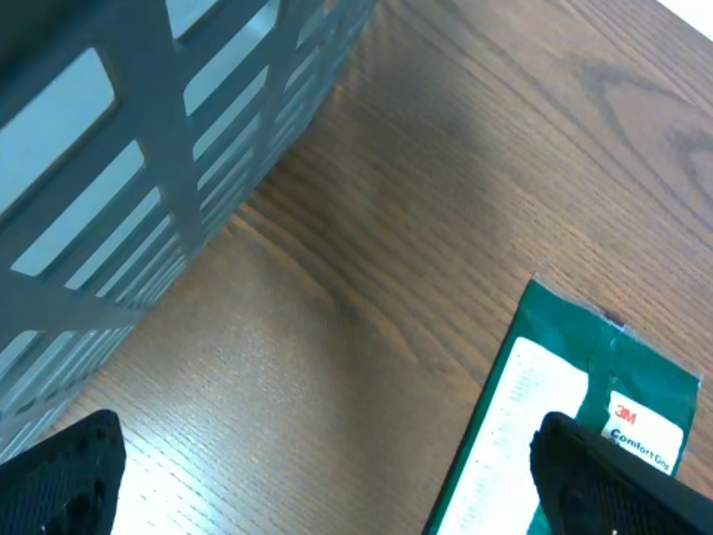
> Under 200 mm from the camera, point <483, 259>?
nope
> Of point <556, 327> and point <98, 232>, which one is farther from the camera?
point <556, 327>
> Measure how far point <556, 327> and point <394, 244> are from each other.
118 mm
> dist point <386, 216> to point <98, 232>?
239 mm
> I need to know: is point <574, 100> nearer the camera than point <386, 216> is?
nope
> Point <591, 37> or point <394, 244>, farther from camera?
point <591, 37>
